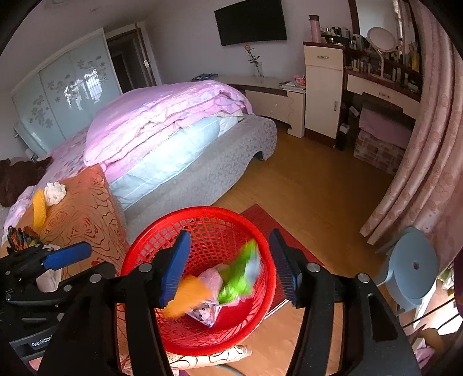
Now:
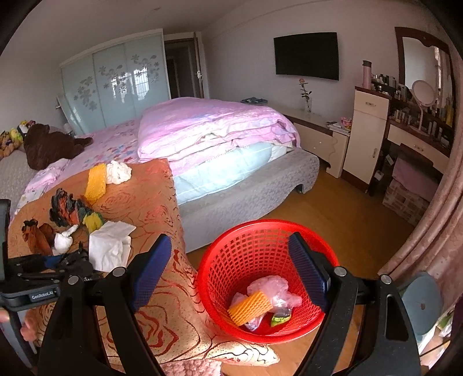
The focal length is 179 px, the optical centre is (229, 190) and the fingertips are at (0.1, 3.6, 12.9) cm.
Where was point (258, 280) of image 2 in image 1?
[204, 272]
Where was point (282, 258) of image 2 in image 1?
[232, 245]
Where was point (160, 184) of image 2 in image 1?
[86, 194]
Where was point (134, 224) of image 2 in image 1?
[62, 243]
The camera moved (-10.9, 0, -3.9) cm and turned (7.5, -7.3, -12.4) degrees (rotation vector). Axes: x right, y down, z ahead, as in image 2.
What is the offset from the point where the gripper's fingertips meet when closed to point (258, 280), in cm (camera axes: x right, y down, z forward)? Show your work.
Same point in image 1: (204, 272)
Lens distortion: too large to triangulate
Estimated depth ≈ 33.7 cm
Right of the camera ≈ 6.1 cm
Down from the camera ≈ 18.9 cm
From the fingertips = (right, down, depth) - fingertips = (6.1, 18.9, 33.7) - (0.1, 3.6, 12.9) = (6.0, 15.3, 20.8) cm
Between the fingers? no
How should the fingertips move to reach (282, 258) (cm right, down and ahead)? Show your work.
Same point in image 1: (232, 245)
Lens distortion: too large to triangulate
Estimated depth ≈ 32.8 cm
Right of the camera ≈ 10.6 cm
Down from the camera ≈ 13.6 cm
From the fingertips = (right, down, depth) - fingertips = (10.6, 13.6, 32.8) - (0.1, 3.6, 12.9) = (10.5, 10.0, 19.9) cm
Between the fingers? no
